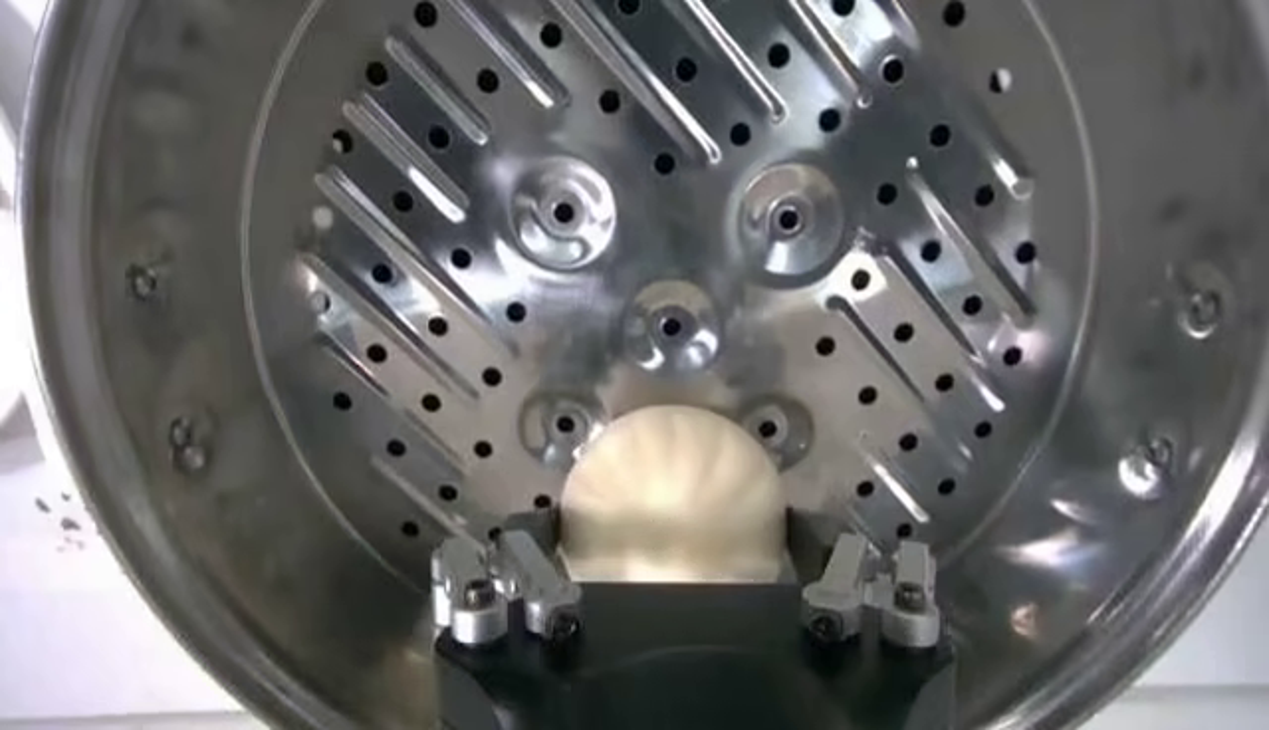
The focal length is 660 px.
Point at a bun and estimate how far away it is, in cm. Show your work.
Pixel: (671, 500)
Endpoints: (564, 493), (782, 493)
Apparent size = 782 - 564 = 218 px
True size ≈ 7.8 cm
Distance = focal length · true size / apparent size = 660 · 7.8 / 218 = 23.6 cm
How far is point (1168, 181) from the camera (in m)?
0.179
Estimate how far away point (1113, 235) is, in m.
0.202
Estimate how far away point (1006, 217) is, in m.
0.209
